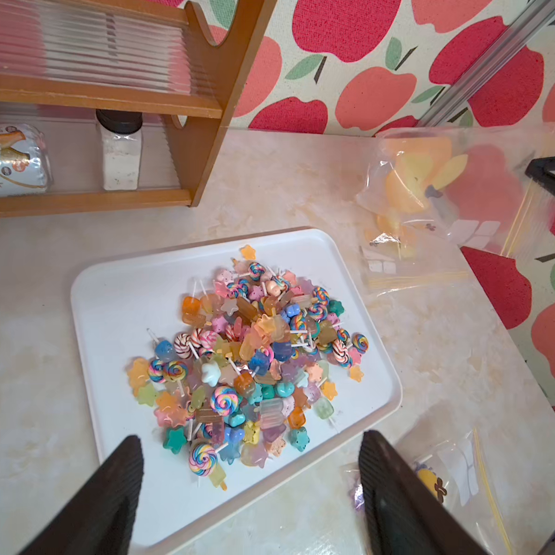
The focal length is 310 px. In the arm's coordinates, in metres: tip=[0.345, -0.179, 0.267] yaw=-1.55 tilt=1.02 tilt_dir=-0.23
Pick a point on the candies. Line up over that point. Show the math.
Candies: at (250, 366)
Spot straight below the gripper: (149, 452)
Gap right in the picture ≈ 0.094 m
Gap up in the picture ≈ 0.078 m
Picture right, in the arm's axes = (cos(yaw), sin(yaw)) = (cos(-1.55), sin(-1.55)) = (0.021, -1.000)
Picture up, in the arm's axes = (-sin(yaw), cos(yaw)) = (1.000, 0.021)
Move = gap right * picture right + gap up * picture up = 0.094 * (0.021, -1.000) + 0.078 * (1.000, 0.021) = (0.080, -0.092) m
New position = tip + move = (0.345, -0.179) + (0.080, -0.092) = (0.425, -0.271) m
Distance to move = sqrt(0.080^2 + (-0.092)^2) = 0.122 m
Lined up before the move (within 0.02 m)? 0.122 >= 0.02, so no
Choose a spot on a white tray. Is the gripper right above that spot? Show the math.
White tray: at (116, 308)
Spot straight below the gripper: (149, 452)
Gap right in the picture ≈ -0.054 m
Gap up in the picture ≈ 0.131 m
Picture right, in the arm's axes = (cos(yaw), sin(yaw)) = (cos(-1.55), sin(-1.55)) = (0.021, -1.000)
Picture up, in the arm's axes = (-sin(yaw), cos(yaw)) = (1.000, 0.021)
Move = gap right * picture right + gap up * picture up = -0.054 * (0.021, -1.000) + 0.131 * (1.000, 0.021) = (0.130, 0.057) m
New position = tip + move = (0.345, -0.179) + (0.130, 0.057) = (0.475, -0.122) m
Distance to move = sqrt(0.130^2 + 0.057^2) = 0.142 m
Lined up (within 0.02 m)? 0.142 >= 0.02, so no
